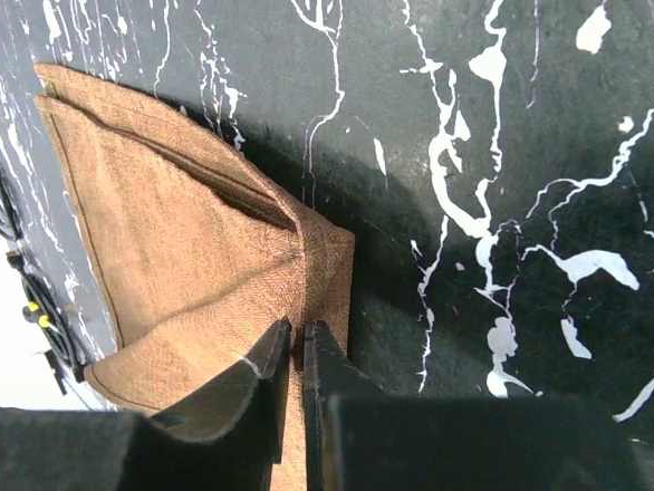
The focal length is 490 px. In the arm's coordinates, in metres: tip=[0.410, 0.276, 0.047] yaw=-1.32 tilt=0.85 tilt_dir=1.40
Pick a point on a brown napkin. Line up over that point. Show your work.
Brown napkin: pixel (219, 259)
Going straight down, the gripper lands at: (343, 301)
Error right in the image ≈ -0.076 m
Error up in the image ≈ -0.016 m (as if seen from straight overhead; perspective puts the point's pixel above the landing spot)
Image right, in the arm's axes = (cos(yaw), sin(yaw)) = (cos(-1.32), sin(-1.32)) = (0.248, -0.969)
Image up, in the arm's axes = (-sin(yaw), cos(yaw)) = (0.969, 0.248)
Move = error right · image right + error up · image up = -0.076 · (0.248, -0.969) + (-0.016) · (0.969, 0.248) = (-0.034, 0.070) m
Goal = tip + move = (0.410, 0.276) + (-0.034, 0.070) = (0.376, 0.346) m
Length of the move = √((-0.034)² + 0.070²) = 0.078 m
Lined up to begin with (within 0.02 m)? 0.078 ≥ 0.02, so no
